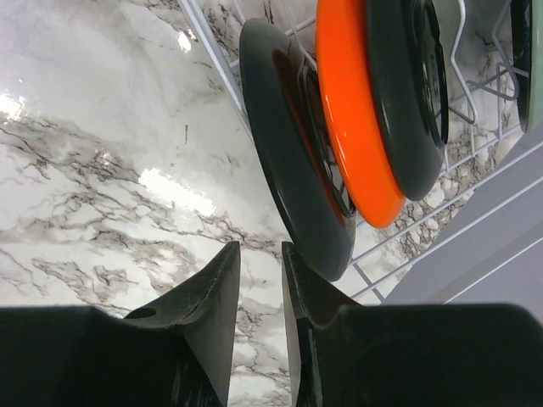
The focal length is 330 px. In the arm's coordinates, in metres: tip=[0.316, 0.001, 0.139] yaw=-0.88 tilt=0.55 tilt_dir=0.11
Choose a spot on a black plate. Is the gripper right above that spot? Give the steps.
Black plate: at (293, 170)
Where the gripper would land: (212, 168)
Offset right in the image: about 0.013 m
Offset up in the image: about 0.037 m
Image right, in the arm's axes = (cos(yaw), sin(yaw)) = (cos(-0.88), sin(-0.88)) = (0.637, -0.771)
Image up, in the arm's axes = (-sin(yaw), cos(yaw)) = (0.771, 0.637)
Move = offset right * image right + offset up * image up = 0.013 * (0.637, -0.771) + 0.037 * (0.771, 0.637) = (0.037, 0.014) m
Goal = tip + move = (0.316, 0.001) + (0.037, 0.014) = (0.353, 0.015) m
Length of the move = sqrt(0.037^2 + 0.014^2) = 0.040 m
Lined up (within 0.02 m)? 0.040 >= 0.02, so no
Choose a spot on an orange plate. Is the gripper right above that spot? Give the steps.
Orange plate: at (356, 111)
Where the gripper would land: (212, 168)
Offset right in the image: about 0.049 m
Offset up in the image: about 0.057 m
Image right, in the arm's axes = (cos(yaw), sin(yaw)) = (cos(-0.88), sin(-0.88)) = (0.637, -0.771)
Image up, in the arm's axes = (-sin(yaw), cos(yaw)) = (0.771, 0.637)
Move = offset right * image right + offset up * image up = 0.049 * (0.637, -0.771) + 0.057 * (0.771, 0.637) = (0.075, -0.001) m
Goal = tip + move = (0.316, 0.001) + (0.075, -0.001) = (0.391, 0.000) m
Length of the move = sqrt(0.075^2 + (-0.001)^2) = 0.075 m
Lined up (within 0.02 m)? 0.075 >= 0.02, so no
